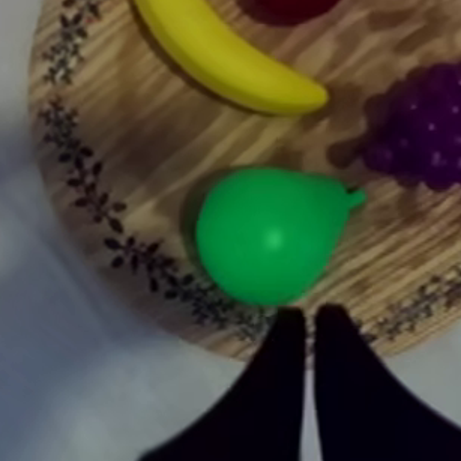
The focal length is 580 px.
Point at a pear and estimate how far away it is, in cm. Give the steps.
Pixel: (271, 233)
Opposite edges: (230, 296), (298, 172)
Apparent span = sqrt((298 - 230)**2 + (296 - 172)**2) = 141 px
Real span ~ 7.1 cm
Distance from the camera = focal length * real span / apparent span = 580 * 7.1 / 141 = 29.2 cm
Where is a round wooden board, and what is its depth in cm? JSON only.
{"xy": [428, 23], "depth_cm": 34.0}
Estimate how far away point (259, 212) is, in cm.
28.0
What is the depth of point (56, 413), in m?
0.326
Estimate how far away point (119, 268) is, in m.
0.317
